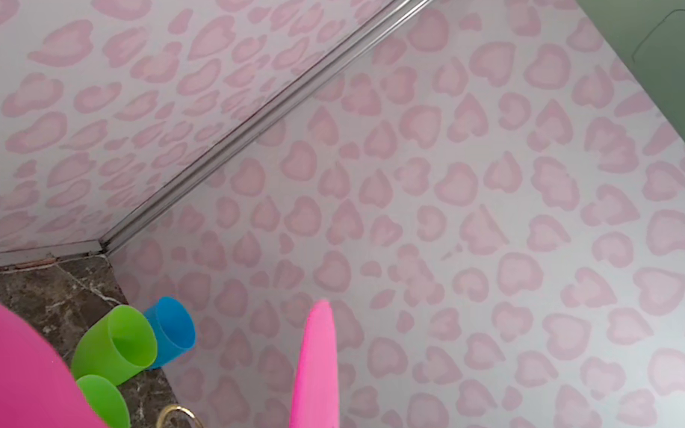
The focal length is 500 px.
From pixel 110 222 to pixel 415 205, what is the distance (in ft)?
1.891

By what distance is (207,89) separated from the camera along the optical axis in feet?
2.350

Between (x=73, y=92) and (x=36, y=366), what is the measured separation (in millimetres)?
486

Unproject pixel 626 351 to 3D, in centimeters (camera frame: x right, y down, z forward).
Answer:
(44.3, 20.1, 87.5)

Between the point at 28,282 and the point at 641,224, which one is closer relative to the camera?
the point at 28,282

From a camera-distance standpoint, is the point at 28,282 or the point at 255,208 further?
the point at 255,208

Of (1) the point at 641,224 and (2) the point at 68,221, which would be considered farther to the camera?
(1) the point at 641,224

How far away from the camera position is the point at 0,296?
0.667 m

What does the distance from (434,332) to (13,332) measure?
846mm

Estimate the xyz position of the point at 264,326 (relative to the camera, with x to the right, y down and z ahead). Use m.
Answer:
(-0.158, 0.198, 0.963)

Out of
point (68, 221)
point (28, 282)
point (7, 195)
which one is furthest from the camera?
point (68, 221)

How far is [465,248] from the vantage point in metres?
0.904

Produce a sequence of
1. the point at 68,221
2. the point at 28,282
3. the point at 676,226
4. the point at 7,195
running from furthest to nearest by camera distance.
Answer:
the point at 676,226, the point at 68,221, the point at 28,282, the point at 7,195

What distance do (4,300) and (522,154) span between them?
0.834 meters

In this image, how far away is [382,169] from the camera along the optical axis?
3.002 ft

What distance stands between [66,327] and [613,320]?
0.871 meters

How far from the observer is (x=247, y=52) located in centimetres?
70.2

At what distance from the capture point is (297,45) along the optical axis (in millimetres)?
785

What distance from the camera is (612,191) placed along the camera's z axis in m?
0.868

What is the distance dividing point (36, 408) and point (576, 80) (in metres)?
0.909

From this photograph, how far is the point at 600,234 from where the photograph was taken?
2.867 ft

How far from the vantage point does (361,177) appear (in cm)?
92.1

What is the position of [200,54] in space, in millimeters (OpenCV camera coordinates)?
(-189, -195, 627)
